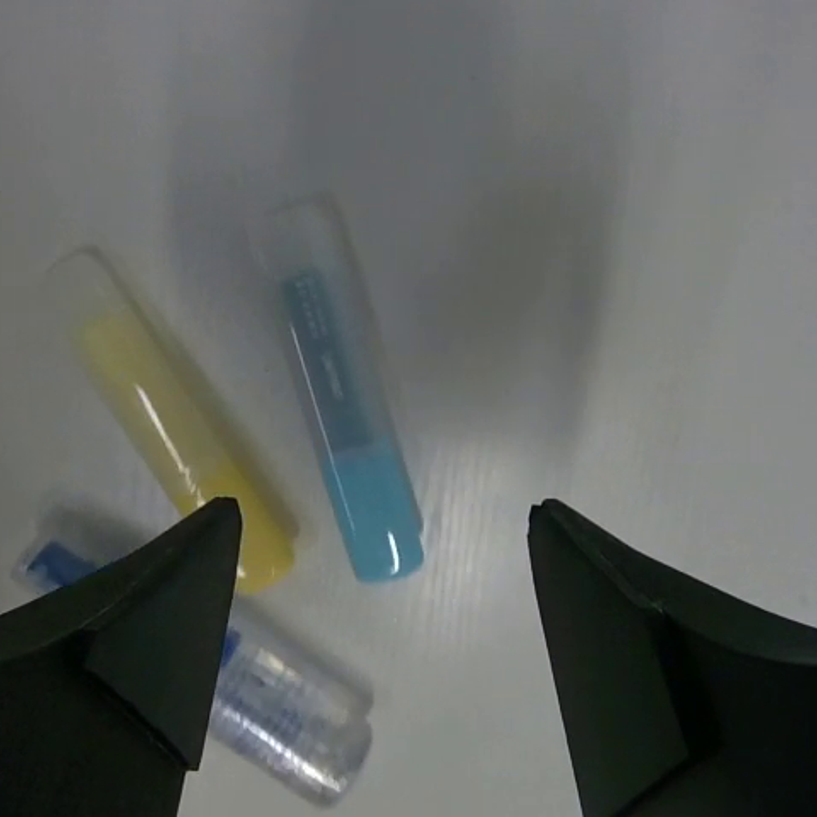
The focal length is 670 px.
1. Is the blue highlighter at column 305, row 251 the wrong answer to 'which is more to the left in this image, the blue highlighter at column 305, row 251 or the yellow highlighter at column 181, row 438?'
yes
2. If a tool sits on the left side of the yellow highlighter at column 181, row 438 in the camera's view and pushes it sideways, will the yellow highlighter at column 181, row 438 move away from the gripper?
no
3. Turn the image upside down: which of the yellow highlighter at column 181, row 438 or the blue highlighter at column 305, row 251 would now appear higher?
the yellow highlighter
